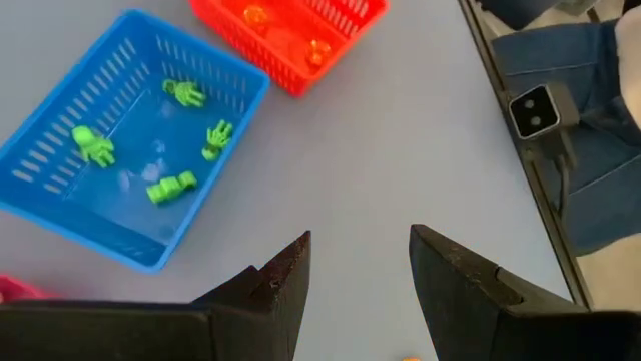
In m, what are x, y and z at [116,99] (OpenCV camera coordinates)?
(-0.156, -0.064, 0.242)

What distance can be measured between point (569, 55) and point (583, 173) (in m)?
0.213

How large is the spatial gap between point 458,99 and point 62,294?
0.378 m

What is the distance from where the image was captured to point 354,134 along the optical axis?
30.1cm

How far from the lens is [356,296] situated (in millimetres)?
262

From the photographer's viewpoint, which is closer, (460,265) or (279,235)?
(460,265)

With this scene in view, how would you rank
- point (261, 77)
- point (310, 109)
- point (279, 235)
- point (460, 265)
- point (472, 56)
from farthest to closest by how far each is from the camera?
point (472, 56) → point (310, 109) → point (279, 235) → point (261, 77) → point (460, 265)

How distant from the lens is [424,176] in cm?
30.5

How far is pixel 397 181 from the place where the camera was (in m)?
0.298

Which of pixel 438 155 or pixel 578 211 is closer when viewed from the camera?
pixel 438 155

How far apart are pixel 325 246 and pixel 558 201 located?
24.8cm

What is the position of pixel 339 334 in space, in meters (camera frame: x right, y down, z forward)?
(0.012, 0.117, 0.252)

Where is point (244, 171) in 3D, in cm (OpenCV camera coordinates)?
(-6.5, -1.0, 26.9)

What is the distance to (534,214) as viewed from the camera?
32.2 centimetres

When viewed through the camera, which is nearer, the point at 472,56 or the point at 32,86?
the point at 32,86

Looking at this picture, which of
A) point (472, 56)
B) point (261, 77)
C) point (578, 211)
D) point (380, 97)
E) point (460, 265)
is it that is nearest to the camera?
point (460, 265)

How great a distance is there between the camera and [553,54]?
56.5 centimetres

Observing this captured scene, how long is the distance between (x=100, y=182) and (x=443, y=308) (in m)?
0.255

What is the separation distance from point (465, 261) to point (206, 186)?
165 mm

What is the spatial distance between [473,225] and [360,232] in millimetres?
113

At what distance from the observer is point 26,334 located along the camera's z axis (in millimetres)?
36

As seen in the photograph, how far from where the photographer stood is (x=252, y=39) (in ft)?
0.814

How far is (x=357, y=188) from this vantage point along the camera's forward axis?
287mm
